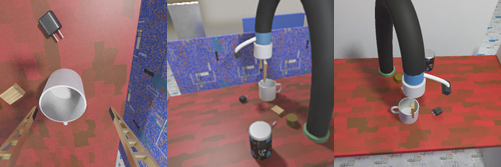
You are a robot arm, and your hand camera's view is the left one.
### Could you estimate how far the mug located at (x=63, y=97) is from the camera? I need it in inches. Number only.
11.1

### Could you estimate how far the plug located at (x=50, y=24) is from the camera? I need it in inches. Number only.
7.0

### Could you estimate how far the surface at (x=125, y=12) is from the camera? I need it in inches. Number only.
8.2

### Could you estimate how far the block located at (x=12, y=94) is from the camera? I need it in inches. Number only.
9.5

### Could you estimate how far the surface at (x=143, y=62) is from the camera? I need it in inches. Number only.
21.6

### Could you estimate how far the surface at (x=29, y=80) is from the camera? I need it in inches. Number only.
9.9

